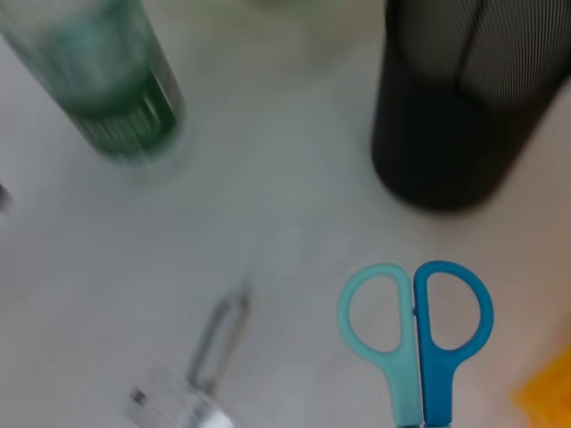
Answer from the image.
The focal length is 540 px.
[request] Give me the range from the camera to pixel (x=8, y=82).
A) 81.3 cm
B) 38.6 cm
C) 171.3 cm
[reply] B
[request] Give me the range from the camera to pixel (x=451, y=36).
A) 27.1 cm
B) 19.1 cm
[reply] A
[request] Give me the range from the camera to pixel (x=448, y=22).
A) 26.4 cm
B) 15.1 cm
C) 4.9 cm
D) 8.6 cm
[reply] A
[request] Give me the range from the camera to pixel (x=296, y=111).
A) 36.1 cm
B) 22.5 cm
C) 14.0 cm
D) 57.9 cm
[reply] A
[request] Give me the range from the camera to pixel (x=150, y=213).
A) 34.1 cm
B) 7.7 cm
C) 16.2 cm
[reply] A
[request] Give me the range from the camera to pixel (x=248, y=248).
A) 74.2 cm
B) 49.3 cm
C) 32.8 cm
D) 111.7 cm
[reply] C
